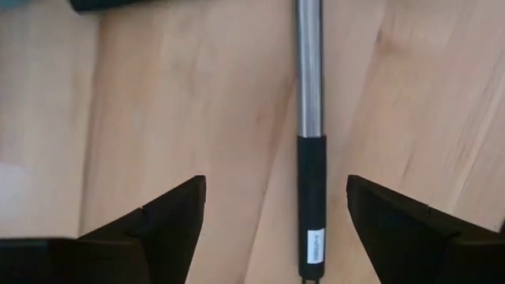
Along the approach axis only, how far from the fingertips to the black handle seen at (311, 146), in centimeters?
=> 6.7
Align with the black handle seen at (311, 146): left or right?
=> right
